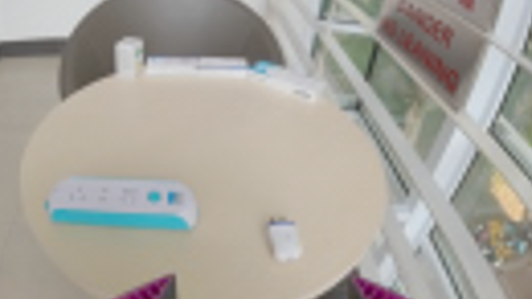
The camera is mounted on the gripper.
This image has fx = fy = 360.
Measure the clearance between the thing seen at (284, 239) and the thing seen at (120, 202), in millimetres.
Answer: 89
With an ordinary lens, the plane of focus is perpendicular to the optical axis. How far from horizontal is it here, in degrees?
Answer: 54
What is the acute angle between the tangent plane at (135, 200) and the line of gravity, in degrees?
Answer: 89
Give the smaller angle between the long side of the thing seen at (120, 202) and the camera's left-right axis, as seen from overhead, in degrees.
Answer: 7
